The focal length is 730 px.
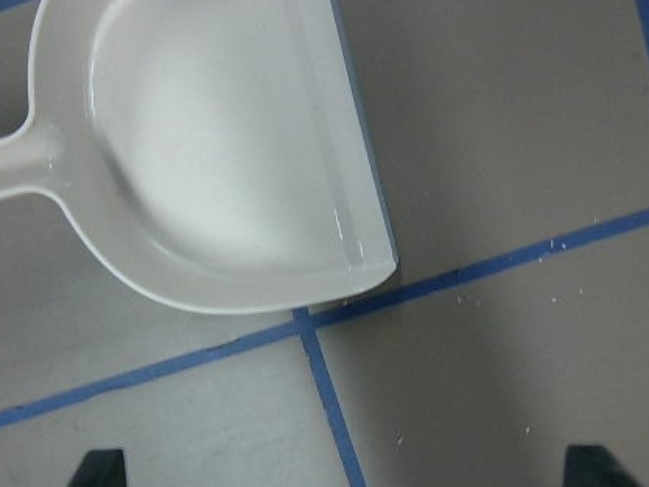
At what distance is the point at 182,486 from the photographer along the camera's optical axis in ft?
1.495

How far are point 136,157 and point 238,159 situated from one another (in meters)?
0.060

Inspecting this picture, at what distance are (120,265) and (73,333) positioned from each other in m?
0.093

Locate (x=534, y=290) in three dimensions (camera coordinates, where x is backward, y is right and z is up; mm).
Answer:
(-443, 126, -28)

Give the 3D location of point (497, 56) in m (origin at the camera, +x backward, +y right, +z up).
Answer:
(-0.424, 0.098, 0.106)

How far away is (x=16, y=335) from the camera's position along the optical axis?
1.445 feet

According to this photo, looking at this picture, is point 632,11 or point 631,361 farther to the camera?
point 631,361

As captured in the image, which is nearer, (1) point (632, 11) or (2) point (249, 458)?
(1) point (632, 11)

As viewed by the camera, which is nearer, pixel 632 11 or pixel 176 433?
pixel 632 11

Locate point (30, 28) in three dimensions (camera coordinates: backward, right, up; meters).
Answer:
(-0.417, -0.169, 0.123)

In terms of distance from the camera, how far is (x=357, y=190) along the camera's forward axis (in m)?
0.424

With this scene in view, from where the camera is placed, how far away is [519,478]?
0.459 meters

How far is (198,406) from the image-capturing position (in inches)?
17.67

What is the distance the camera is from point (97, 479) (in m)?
0.123

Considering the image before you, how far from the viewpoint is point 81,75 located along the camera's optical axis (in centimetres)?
40.8

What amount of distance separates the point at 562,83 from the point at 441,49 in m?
0.072

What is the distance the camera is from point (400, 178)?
0.432 metres

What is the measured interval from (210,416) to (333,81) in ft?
0.709

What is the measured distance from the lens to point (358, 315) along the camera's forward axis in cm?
44.3

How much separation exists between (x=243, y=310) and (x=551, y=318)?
0.623ft

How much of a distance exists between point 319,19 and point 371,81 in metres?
0.045
